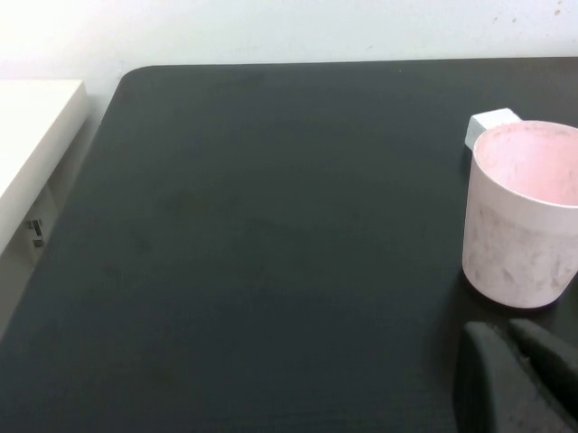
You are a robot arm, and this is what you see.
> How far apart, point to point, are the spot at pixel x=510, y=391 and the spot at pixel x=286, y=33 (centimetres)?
Approx. 53.8 centimetres
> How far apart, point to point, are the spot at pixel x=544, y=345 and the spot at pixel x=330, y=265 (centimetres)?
Approx. 23.7 centimetres
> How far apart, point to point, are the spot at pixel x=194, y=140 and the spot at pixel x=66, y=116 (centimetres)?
Approx. 13.9 centimetres
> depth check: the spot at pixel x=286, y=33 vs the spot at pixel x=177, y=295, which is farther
The spot at pixel x=286, y=33
